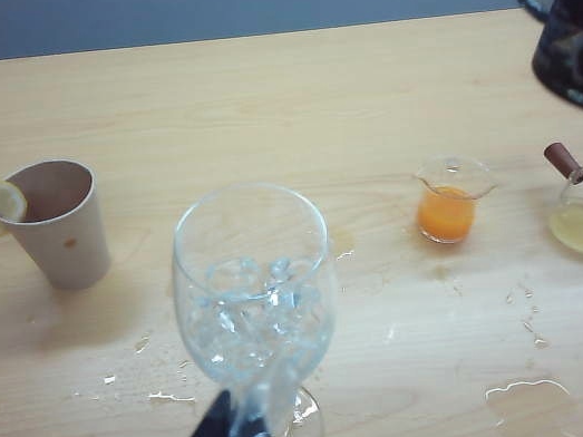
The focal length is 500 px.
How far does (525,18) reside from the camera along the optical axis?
78.9 centimetres

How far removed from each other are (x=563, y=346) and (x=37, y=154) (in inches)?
21.77

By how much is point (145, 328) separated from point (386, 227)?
0.777ft

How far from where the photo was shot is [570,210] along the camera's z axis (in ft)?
1.60

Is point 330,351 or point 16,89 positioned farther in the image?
point 16,89

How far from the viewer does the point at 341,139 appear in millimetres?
584

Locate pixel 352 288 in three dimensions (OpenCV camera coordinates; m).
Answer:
(0.053, 0.060, 0.438)

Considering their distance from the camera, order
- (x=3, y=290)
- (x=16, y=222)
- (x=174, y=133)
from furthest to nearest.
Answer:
(x=174, y=133) → (x=3, y=290) → (x=16, y=222)

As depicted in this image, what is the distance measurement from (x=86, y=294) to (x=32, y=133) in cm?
26.5

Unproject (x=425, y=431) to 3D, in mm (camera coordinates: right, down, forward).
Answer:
(92, 147, 355)

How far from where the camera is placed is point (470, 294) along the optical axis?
0.43 m

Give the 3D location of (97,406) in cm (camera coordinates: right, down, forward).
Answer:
(-14.0, 13.5, 36.7)

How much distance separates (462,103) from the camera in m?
0.63

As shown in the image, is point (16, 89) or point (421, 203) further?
point (16, 89)

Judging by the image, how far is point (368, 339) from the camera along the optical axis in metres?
0.40

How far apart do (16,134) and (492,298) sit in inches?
21.51

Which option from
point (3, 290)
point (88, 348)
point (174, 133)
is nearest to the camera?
point (88, 348)

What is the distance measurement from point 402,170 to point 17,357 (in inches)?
15.71

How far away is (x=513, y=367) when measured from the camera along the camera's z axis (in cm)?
38.7

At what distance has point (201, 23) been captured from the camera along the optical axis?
74.1 cm

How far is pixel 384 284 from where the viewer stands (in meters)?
0.44

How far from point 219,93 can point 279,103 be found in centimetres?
8.2

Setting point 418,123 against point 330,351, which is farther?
point 418,123
